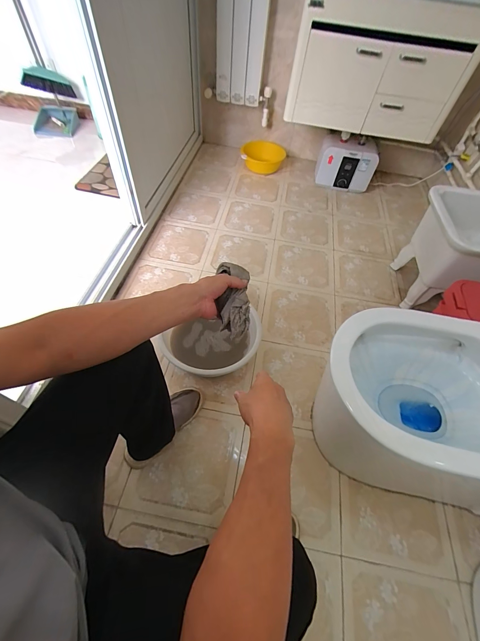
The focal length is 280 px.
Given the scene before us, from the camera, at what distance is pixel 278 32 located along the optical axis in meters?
1.381

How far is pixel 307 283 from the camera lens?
126.6cm

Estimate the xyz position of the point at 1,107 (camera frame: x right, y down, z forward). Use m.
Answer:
(-1.546, -1.377, 1.819)

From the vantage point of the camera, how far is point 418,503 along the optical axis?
806mm

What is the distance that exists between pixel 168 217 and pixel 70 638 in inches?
56.67

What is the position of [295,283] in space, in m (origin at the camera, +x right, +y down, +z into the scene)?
(0.249, -0.166, 1.268)

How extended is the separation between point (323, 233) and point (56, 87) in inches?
68.32

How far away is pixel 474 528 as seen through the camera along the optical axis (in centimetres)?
78.6

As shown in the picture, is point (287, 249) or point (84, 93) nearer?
point (287, 249)

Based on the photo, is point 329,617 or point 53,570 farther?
point 329,617

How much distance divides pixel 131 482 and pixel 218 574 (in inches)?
24.35

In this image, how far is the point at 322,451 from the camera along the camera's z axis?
0.857 meters

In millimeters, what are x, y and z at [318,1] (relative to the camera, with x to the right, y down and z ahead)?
(286, -1169, 1027)

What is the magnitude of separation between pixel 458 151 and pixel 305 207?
0.836 metres

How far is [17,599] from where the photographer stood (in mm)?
247

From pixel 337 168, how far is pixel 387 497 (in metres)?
1.590

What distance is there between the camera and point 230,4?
1.066 meters

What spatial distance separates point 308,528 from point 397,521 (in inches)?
10.11

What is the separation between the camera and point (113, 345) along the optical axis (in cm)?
41.8

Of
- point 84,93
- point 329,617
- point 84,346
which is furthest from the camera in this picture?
point 84,93

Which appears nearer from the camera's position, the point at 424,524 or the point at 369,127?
the point at 424,524

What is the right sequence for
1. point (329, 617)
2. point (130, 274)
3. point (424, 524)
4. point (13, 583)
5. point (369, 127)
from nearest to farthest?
point (13, 583) → point (329, 617) → point (424, 524) → point (130, 274) → point (369, 127)

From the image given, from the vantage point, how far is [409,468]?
2.353 ft
